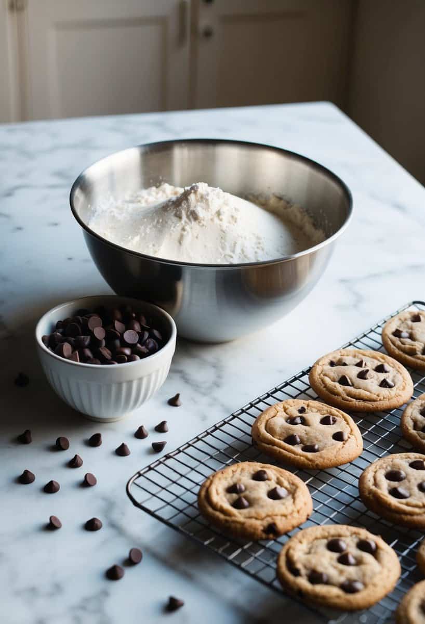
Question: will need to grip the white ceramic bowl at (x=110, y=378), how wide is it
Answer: About 3.8 inches.

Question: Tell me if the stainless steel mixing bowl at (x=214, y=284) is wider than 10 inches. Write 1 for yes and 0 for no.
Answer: 0

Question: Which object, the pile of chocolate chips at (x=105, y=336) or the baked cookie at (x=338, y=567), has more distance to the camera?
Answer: The pile of chocolate chips.

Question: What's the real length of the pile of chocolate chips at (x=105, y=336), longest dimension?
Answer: About 3.7 inches.

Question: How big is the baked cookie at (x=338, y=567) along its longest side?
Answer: About 3.2 inches.

